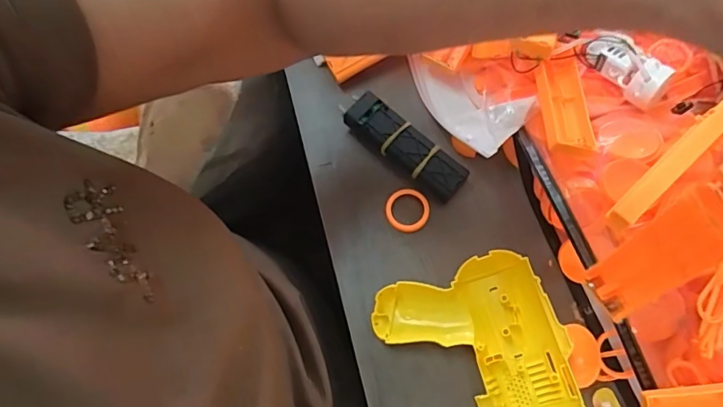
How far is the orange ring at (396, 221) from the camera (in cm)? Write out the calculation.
Endpoints: (384, 210), (430, 210)
Real size ≈ 3.7 cm
Size in the image = 430 - 384 = 46 px
Focal length ≈ 480 px
Distance = focal length × real size / size in the image = 480 × 3.7 / 46 = 38.6 cm
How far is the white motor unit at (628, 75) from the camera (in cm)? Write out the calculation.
Endpoints: (586, 42), (661, 94)
Real size ≈ 7.1 cm
Size in the image = √((661 - 586)² + (94 - 42)²) = 91 px
Distance = focal length × real size / size in the image = 480 × 7.1 / 91 = 37.5 cm
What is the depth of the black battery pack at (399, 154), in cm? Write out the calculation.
Endpoints: (350, 106), (457, 192)
Real size ≈ 11.4 cm
Size in the image = √((457 - 350)² + (192 - 106)²) = 137 px
Distance = focal length × real size / size in the image = 480 × 11.4 / 137 = 39.9 cm
